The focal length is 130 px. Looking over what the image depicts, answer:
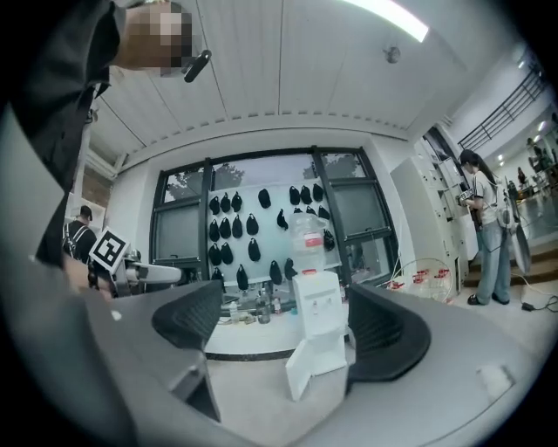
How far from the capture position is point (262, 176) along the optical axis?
74.13 inches

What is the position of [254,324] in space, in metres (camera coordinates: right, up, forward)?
(-0.277, -1.073, 1.141)

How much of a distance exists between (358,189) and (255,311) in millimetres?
2158

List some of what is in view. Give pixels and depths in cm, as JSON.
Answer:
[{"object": "dispenser", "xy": [318, 317], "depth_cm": 82.4}]

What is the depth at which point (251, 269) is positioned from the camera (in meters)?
1.54

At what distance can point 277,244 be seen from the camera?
1.63 meters

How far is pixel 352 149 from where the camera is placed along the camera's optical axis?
6.832ft

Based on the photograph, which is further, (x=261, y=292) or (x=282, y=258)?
(x=282, y=258)

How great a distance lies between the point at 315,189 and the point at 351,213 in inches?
24.74

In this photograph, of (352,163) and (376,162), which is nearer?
(376,162)

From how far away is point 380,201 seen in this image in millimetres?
1792

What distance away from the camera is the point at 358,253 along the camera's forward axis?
5.595 feet

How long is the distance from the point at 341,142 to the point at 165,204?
3.01m

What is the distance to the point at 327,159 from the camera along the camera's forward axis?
204.2cm

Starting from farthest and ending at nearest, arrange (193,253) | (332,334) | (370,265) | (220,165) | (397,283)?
(220,165) → (370,265) → (193,253) → (397,283) → (332,334)

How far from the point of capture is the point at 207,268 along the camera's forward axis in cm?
143.8

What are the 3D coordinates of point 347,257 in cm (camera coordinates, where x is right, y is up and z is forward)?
(83.1, -46.4, 152.3)

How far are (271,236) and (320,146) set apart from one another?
168.0 cm
